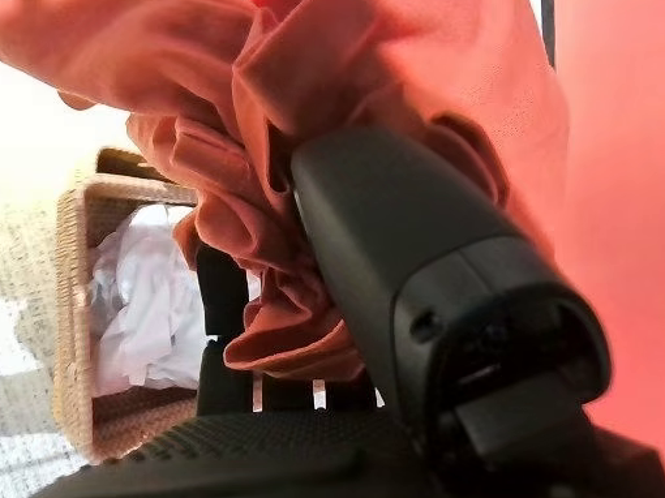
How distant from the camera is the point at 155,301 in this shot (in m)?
0.438

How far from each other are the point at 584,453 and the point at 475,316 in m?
0.024

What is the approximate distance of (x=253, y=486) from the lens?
56 mm

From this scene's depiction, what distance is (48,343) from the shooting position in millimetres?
490

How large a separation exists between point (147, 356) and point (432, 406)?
43.9 centimetres

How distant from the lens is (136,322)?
426mm

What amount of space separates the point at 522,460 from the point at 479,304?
0.022 meters

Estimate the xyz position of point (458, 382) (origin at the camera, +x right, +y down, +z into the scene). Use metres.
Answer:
(0.019, 0.020, 0.059)

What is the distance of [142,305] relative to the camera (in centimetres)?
43.2

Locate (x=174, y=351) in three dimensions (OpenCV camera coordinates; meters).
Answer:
(-0.181, 0.117, 0.444)

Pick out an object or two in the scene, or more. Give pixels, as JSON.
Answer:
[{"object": "basket", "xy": [73, 336]}, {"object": "red cloth", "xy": [337, 129]}]

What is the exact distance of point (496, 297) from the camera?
5.6cm

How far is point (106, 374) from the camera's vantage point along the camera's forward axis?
0.409 metres

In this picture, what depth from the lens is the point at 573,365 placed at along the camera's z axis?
0.062m
